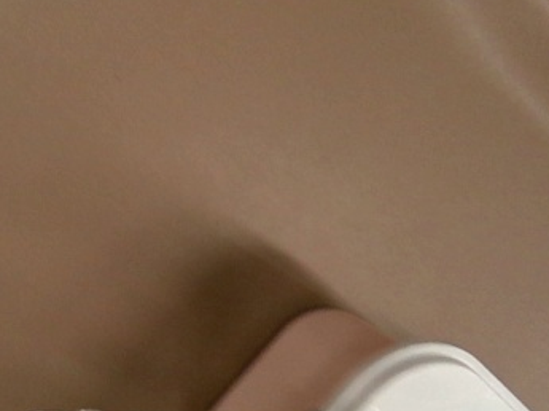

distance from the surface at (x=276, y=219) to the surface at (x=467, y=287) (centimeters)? About 20.0 centimeters
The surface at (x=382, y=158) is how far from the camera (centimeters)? About 50.9 centimeters
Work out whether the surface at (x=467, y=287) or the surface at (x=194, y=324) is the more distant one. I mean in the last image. The surface at (x=467, y=287)
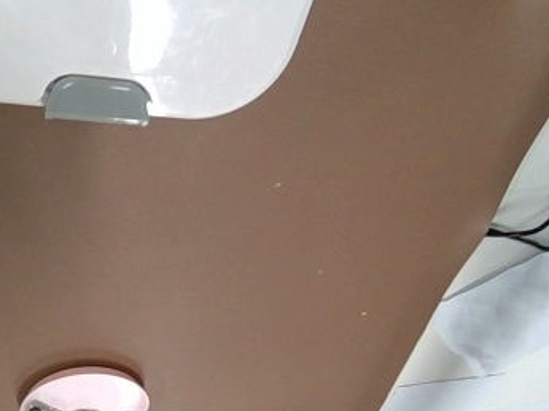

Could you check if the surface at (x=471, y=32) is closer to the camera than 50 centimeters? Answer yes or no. No
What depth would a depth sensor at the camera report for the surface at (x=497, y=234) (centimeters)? About 83.1 centimeters
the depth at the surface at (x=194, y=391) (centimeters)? About 90.1 centimeters
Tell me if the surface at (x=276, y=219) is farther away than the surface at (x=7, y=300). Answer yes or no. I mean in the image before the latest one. Yes
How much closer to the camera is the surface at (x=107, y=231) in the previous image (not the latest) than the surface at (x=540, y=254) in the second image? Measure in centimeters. 45.6 centimeters
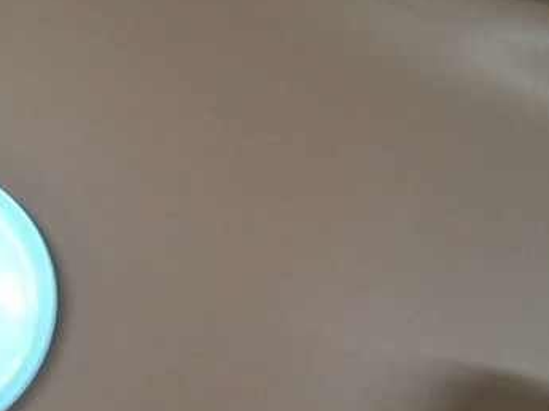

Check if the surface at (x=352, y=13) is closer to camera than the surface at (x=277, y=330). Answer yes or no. No
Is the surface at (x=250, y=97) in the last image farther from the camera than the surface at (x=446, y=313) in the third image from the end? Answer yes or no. No
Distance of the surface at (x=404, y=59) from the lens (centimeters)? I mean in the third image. About 51.9 centimeters
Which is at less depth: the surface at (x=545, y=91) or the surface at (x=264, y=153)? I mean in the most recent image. The surface at (x=264, y=153)
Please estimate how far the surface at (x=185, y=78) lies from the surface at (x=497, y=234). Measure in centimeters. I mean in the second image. About 57.2 centimeters
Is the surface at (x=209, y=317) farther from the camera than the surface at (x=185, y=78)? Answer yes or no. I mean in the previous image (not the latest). Yes
